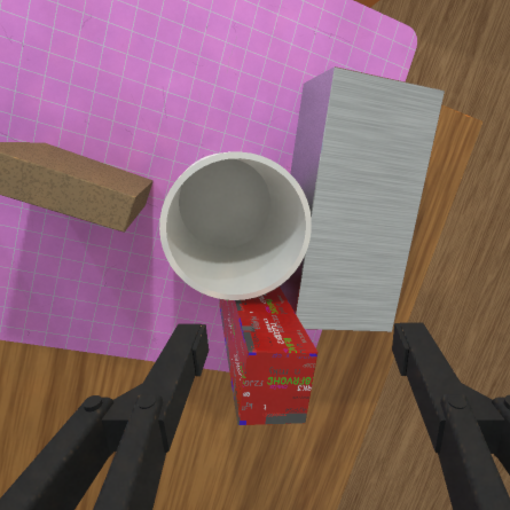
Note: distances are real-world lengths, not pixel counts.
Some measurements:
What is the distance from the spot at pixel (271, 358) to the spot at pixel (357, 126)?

21.1 centimeters

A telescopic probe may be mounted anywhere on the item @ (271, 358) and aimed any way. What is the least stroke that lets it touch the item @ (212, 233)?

0.4 centimeters

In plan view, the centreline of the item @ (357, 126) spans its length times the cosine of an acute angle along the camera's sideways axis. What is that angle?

83 deg

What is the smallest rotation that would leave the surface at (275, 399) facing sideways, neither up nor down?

90 deg

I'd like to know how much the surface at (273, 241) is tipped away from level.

88 deg

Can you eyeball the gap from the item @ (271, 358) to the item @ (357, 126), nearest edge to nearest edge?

1.5 centimeters

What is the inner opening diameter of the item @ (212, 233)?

10.9 centimeters

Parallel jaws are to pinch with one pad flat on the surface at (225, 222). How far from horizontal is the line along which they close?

90 deg

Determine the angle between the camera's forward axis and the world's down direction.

18 deg

